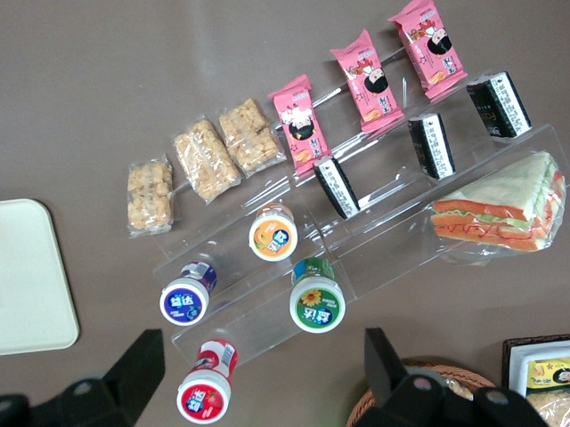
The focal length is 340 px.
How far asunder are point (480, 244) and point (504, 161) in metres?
0.10

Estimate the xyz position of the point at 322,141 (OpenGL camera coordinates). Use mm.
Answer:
(46, 98, -468)

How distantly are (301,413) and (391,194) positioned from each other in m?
0.43

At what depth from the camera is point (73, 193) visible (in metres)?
0.55

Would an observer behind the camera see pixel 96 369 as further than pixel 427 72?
Yes

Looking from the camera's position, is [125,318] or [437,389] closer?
[437,389]

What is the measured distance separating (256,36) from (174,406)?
0.65m

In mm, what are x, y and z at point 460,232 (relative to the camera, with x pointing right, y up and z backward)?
(185, -20, -368)

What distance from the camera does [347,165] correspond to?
1.759ft

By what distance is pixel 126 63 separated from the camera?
1.667 ft

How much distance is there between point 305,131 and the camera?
0.46 meters

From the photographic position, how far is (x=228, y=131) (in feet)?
1.63

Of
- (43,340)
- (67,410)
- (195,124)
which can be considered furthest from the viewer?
(43,340)

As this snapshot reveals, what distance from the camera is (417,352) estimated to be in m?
0.60

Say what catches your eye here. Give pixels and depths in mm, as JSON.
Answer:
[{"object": "green gum", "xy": [318, 303], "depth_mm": 336}, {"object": "orange-capped bottle", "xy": [273, 237], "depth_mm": 385}, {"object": "blue-capped bottle", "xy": [185, 300], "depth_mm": 401}, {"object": "beige tray", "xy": [27, 277], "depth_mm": 574}, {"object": "red-capped bottle", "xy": [206, 391], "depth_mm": 356}]

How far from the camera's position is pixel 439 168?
0.40 metres

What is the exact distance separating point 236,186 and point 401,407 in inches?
18.92

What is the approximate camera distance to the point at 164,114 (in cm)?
52.2
